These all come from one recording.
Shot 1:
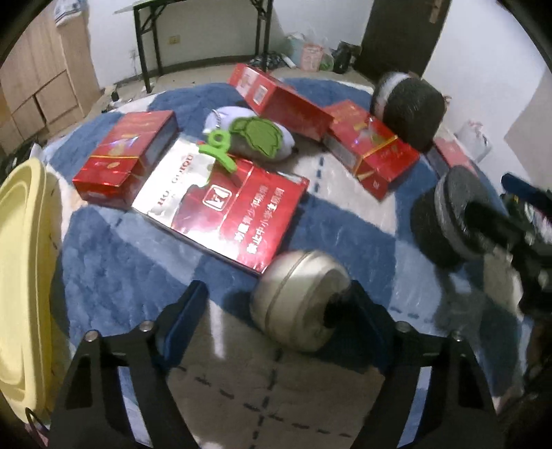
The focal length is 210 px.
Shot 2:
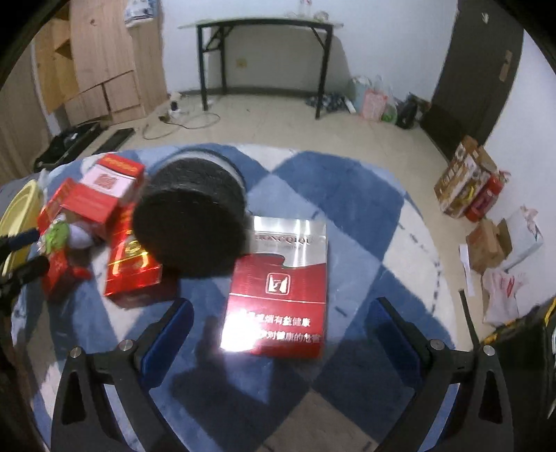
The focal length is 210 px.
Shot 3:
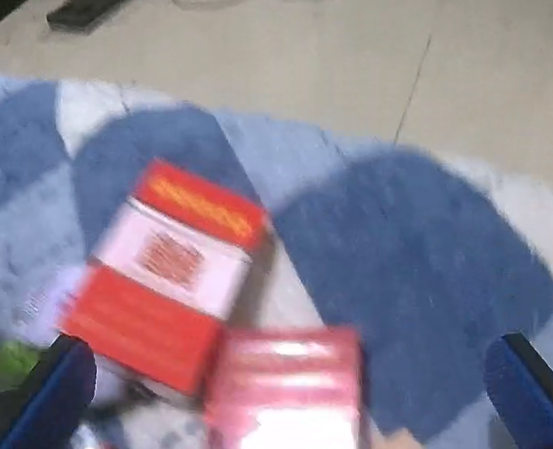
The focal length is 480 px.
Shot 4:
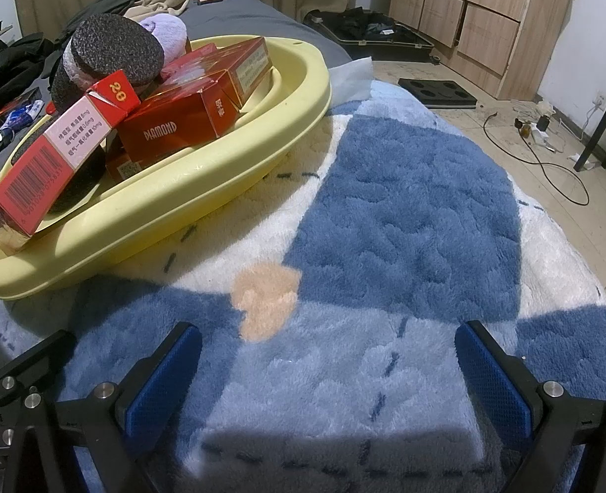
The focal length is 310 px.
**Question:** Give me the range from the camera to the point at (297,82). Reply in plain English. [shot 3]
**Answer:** Estimated at 102.4 cm.

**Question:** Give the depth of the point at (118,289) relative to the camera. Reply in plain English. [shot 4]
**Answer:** Roughly 15.8 cm from the viewpoint.

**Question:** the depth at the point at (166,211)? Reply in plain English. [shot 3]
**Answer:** It's 21.1 cm away.

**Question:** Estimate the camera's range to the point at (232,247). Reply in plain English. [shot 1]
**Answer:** 10.6 cm.

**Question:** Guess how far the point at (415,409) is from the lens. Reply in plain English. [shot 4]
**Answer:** I'd say 12.0 cm.

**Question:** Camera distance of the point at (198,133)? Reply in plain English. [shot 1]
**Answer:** About 16.7 cm.

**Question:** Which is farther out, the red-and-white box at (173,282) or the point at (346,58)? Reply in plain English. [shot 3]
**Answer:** The point at (346,58) is more distant.

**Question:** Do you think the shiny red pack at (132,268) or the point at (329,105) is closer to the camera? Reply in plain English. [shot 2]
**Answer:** The shiny red pack at (132,268) is closest.

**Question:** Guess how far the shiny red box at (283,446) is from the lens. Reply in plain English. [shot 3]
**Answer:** It's about 16.1 cm away.

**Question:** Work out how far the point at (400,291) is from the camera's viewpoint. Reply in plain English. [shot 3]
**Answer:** Roughly 21.1 cm from the viewpoint.

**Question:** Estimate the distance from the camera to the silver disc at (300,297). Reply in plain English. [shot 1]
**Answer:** It's 8.3 cm away.

